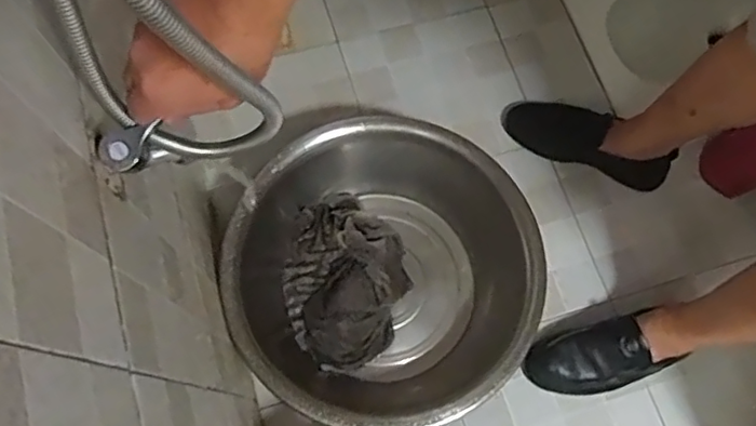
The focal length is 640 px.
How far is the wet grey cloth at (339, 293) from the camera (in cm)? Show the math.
Edges: (346, 193), (346, 372)
Physical span ≈ 29.3 cm
Span in the image = 372 - 193 = 179 px
Depth = focal length × physical span / span in the image = 640 × 29.3 / 179 = 104.8 cm
